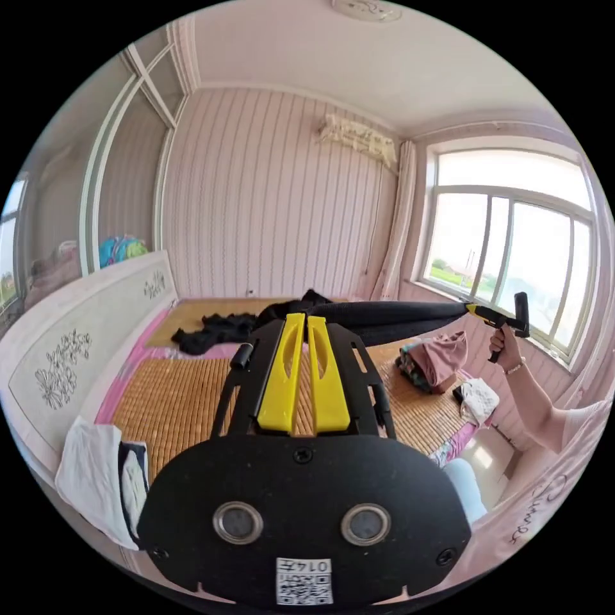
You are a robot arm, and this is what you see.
Check if the surface at (358, 170) is closer to camera than the surface at (387, 207).
yes
How far is the surface at (263, 250) from me, looking through this camera?
1.76 m
distance from camera to the surface at (174, 233)?
1.41 m
Give me the range from the camera to the surface at (260, 241).
1.72 m
Which of these is closer to the viewer: the surface at (188, 353) or the surface at (401, 223)?
the surface at (188, 353)
